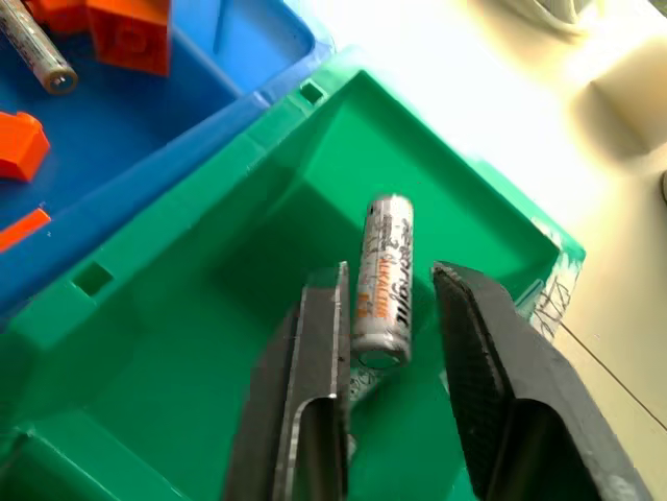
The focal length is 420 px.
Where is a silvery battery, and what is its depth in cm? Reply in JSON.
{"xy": [383, 323], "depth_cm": 9.6}
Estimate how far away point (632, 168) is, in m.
0.368
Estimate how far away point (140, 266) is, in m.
0.102
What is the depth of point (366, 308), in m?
0.103
